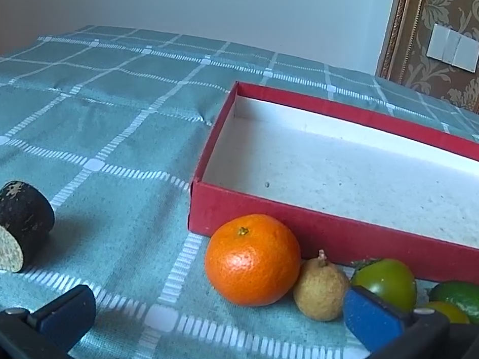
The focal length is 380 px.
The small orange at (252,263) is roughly 1.6 inches across.
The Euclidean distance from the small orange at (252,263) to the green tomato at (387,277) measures 2.5 inches.
